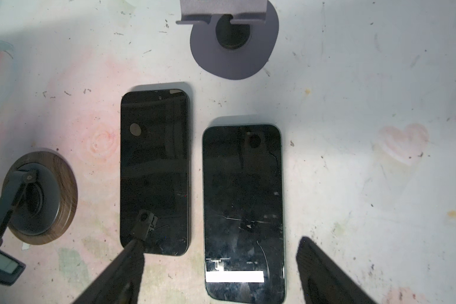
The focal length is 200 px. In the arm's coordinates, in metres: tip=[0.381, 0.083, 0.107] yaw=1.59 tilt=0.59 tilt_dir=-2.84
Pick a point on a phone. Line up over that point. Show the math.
Phone: at (243, 187)
Going straight down, the gripper lands at: (233, 202)
Offset right in the picture ≈ 0.008 m
Offset up in the picture ≈ 0.013 m
Picture right, in the arm's axes = (cos(yaw), sin(yaw)) = (cos(1.59), sin(1.59)) = (-0.019, 1.000)
Picture up, in the arm's axes = (-sin(yaw), cos(yaw)) = (-1.000, -0.019)
Move = offset right · picture right + offset up · picture up = 0.008 · (-0.019, 1.000) + 0.013 · (-1.000, -0.019) = (-0.013, 0.008) m
New position = tip + move = (0.381, 0.083) + (-0.013, 0.008) = (0.368, 0.091) m
Distance to move = √((-0.013)² + 0.008²) = 0.015 m
Lined up to begin with (within 0.02 m)? 0.015 < 0.02, so yes
